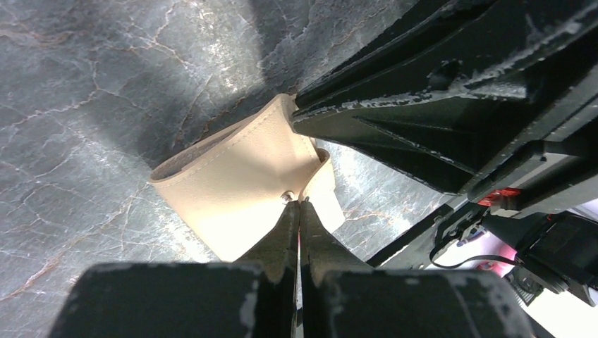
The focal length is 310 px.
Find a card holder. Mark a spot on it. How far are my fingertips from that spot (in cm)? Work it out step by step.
Where the fingertips would meet: at (299, 208), depth ≈ 14.9 cm
Card holder: at (236, 184), depth ≈ 14.3 cm
Ahead = object depth - fingertip depth = 14.3 - 14.9 = -0.6 cm
Right of the fingertips ≈ -2.9 cm
Down from the fingertips ≈ -1.2 cm
Straight-line distance = sqrt(ahead^2 + right^2 + down^2) = sqrt((-0.6)^2 + (-2.9)^2 + (-1.2)^2) = 3.2 cm
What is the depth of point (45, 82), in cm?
9.7
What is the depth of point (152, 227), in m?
0.151
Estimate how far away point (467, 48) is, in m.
0.074
